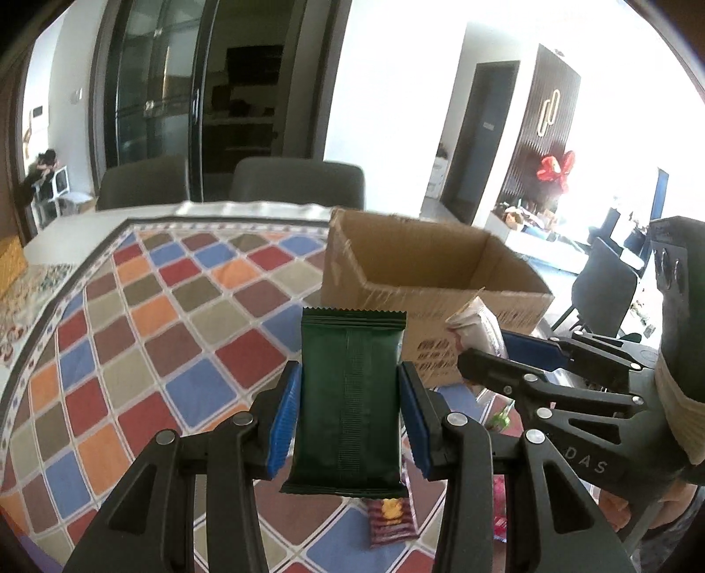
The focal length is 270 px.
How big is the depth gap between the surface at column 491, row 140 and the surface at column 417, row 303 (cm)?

It's 223.2 centimetres deeper.

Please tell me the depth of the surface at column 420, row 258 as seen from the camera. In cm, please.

It's roughly 34.2 centimetres from the lens.

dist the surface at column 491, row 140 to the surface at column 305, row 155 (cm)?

It's about 242.0 centimetres.

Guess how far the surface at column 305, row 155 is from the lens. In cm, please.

Around 134.2 centimetres.

